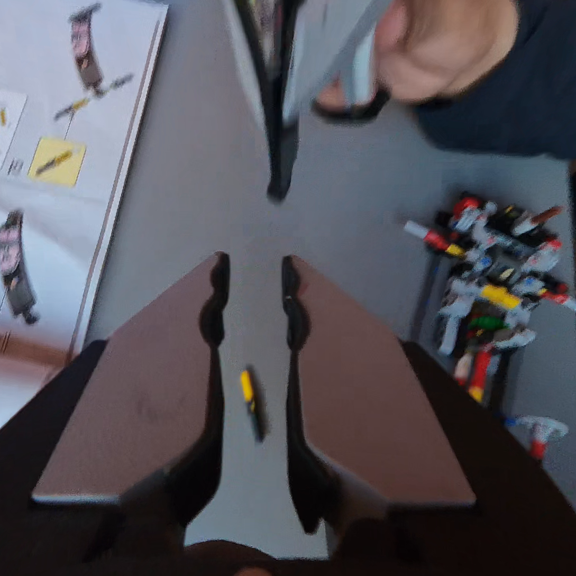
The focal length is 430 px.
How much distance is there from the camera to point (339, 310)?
10.5 centimetres

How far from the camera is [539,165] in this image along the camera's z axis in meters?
0.355

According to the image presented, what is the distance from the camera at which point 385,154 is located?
316mm

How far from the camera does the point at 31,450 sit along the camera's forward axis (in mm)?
67

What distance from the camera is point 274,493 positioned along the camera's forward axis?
23.3 centimetres

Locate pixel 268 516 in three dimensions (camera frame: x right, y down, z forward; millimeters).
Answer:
(-12, 125, 229)

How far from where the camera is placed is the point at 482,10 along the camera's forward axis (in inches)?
8.85

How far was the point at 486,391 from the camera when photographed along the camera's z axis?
0.284 m

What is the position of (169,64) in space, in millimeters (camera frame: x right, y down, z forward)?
(-82, -151, 288)

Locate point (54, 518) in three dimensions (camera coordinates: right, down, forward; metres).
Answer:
(-0.034, 0.034, 0.058)

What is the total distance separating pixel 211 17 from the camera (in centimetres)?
30.7

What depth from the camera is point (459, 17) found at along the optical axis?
213 millimetres
